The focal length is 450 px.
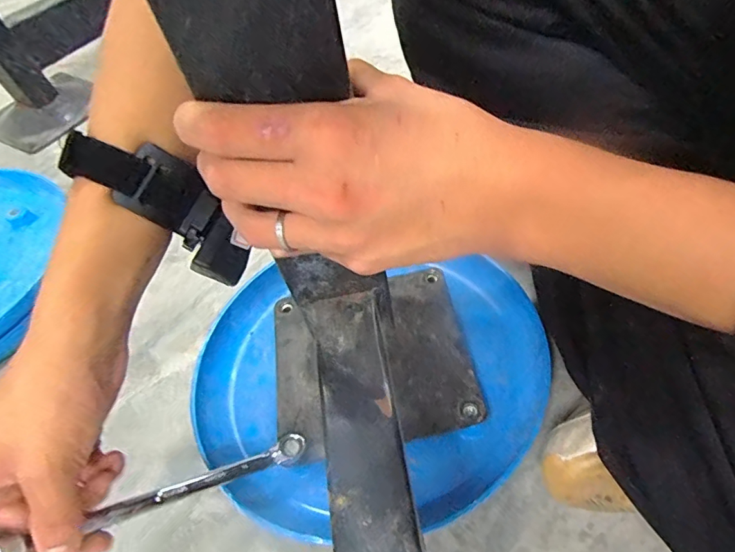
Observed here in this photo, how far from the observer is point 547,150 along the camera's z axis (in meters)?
0.18

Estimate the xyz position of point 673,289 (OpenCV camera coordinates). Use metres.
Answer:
(0.117, 0.005, 0.160)

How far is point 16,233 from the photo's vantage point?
22.35 inches

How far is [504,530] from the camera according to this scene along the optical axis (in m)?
0.30

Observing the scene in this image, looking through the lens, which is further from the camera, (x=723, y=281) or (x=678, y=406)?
(x=678, y=406)

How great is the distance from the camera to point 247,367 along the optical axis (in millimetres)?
419

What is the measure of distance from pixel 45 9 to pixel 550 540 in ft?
3.03

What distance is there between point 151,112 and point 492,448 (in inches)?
12.03

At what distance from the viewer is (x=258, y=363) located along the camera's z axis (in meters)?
0.42

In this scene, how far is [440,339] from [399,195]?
226 millimetres

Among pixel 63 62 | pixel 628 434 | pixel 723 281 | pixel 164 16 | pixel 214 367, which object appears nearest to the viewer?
pixel 723 281

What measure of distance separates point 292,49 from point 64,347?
0.585 ft

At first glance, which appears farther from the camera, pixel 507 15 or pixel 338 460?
pixel 507 15

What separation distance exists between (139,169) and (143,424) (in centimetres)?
25.2

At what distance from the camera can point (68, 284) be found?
9.60 inches

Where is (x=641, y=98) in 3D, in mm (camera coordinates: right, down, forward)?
(218, -140, 348)

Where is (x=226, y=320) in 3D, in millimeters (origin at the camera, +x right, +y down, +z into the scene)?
(-128, 44, 437)

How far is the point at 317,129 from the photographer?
17.0cm

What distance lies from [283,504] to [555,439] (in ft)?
0.66

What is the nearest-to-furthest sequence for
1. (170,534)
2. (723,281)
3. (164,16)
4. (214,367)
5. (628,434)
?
(723,281)
(164,16)
(628,434)
(170,534)
(214,367)

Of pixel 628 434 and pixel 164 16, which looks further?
pixel 628 434

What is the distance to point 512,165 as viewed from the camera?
179mm

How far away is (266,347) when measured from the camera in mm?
434
